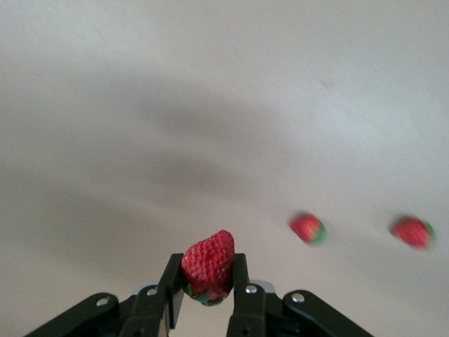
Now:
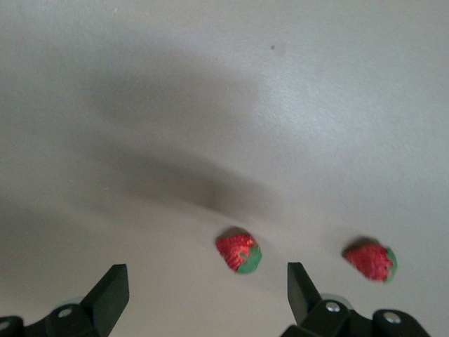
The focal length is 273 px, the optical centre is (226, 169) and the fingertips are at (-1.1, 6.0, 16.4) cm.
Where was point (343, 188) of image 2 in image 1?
[384, 178]
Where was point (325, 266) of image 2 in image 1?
[376, 238]
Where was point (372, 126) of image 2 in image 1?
[403, 131]
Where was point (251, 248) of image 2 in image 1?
[317, 226]
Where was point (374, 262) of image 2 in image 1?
[416, 234]
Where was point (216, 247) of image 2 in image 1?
[290, 228]
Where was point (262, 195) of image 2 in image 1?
[320, 186]
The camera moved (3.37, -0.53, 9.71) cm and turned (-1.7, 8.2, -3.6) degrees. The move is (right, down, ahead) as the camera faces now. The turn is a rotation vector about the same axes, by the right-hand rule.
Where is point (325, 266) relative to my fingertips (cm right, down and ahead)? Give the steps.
Match in image 1: (376, 238)
Lens distortion: small
Corrected for the turn = (376, 238) rotated by (1.7, -8.2, 3.6) degrees = (324, 233)
Disparity in y = 233 − 266 = -33 px
Pixels from centre = 233 − 169 = 64 px
Depth = (focal length × move down − pixels from centre × move ahead) ÷ disparity = (273 × (-0.53) − 64 × 9.71) ÷ (-33) = (-144.69 − 621.44) ÷ (-33) = -766.13 ÷ (-33) = 23.2 cm
Right of the camera ≈ 8.6 cm
Down from the camera ≈ 8.3 cm
From the fingertips = (right, down, depth) − fingertips = (8.6, 8.3, 23.2) − (-1.1, 6.0, 16.4) = (9.7, 2.3, 6.8) cm
Between the fingers? no
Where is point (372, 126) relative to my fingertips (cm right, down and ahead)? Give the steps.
Match in image 1: (403, 131)
Lens distortion: small
Corrected for the turn = (403, 131) rotated by (1.7, -8.2, 3.6) degrees = (355, 135)
Disparity in x = 355 − 372 = -17 px
Pixels from centre = 355 − 226 = 129 px
Depth = (focal length × move right − pixels from centre × move ahead) ÷ disparity = (273 × 3.37 − 129 × 9.71) ÷ (-17) = (920.01 − 1252.59) ÷ (-17) = -332.58 ÷ (-17) = 19.6 cm
Right of the camera = (x − centre x) × depth ÷ focal length = (372 − 226) × 19.6 ÷ 273 = 10.5 cm
Down from the camera = (y − centre y) × depth ÷ focal length = (126 − 169) × 19.6 ÷ 273 = -3.1 cm
From the fingertips = (right, down, depth) − fingertips = (10.5, -3.1, 19.6) − (-1.1, 6.0, 16.4) = (11.6, -9.1, 3.2) cm
Between the fingers? no
